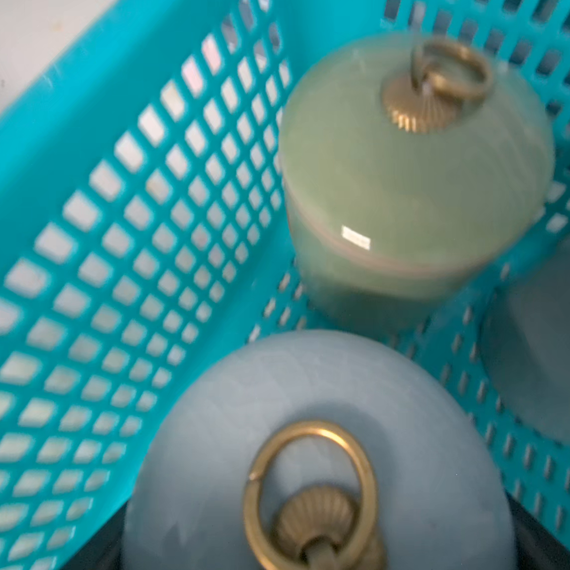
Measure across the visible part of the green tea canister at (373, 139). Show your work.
Physical size ≈ 7.3 cm
Endpoints: (311, 67), (482, 267)
Size in the image = √((482 - 311)² + (267 - 67)²) = 263 px
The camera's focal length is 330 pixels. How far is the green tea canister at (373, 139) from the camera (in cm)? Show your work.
Depth = focal length · physical size / size in the image = 330 · 7.3 / 263 = 9.2 cm
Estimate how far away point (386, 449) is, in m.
0.064
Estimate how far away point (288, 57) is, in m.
0.140
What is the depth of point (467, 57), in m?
0.091
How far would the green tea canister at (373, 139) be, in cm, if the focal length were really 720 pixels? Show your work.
Depth = focal length · physical size / size in the image = 720 · 7.3 / 263 = 20.0 cm
